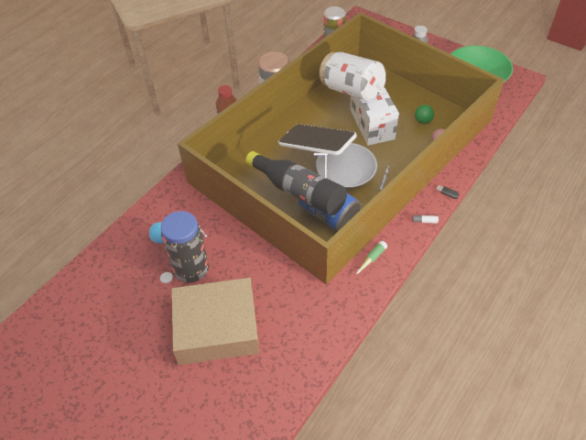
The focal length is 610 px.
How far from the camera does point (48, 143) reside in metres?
2.581

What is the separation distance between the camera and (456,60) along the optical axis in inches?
54.04

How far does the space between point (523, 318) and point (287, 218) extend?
1232 mm

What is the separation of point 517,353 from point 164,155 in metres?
1.548

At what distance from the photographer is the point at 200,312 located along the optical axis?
41.86 inches

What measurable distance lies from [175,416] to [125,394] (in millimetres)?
98

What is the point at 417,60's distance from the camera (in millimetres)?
1452

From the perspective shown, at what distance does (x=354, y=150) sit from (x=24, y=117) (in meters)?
1.918

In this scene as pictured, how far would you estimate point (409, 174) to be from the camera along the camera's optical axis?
46.64 inches

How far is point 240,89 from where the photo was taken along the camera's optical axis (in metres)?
2.762

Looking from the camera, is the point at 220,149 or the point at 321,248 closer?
the point at 321,248

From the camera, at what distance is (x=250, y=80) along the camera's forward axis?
2.800 m

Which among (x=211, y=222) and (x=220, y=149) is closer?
(x=211, y=222)

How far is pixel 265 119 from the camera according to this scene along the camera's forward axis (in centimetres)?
141.5

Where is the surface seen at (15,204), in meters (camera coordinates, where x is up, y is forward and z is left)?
(0.059, 2.375, 1.091)

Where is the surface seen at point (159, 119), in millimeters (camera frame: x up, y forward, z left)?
(440, 2653, 584)

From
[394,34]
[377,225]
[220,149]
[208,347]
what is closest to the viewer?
[208,347]
